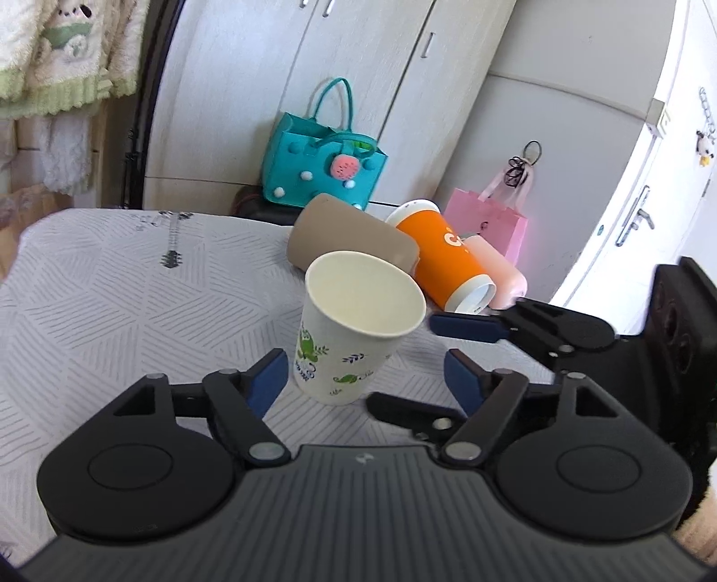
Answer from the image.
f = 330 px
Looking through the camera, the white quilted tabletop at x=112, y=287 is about 19.8 cm away.
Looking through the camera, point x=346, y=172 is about 79.5 cm away.
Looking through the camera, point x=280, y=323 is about 24.7 cm away.
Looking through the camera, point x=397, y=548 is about 3.7 cm away.
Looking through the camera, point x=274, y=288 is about 27.7 cm away.
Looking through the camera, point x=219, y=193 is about 87.8 cm away.
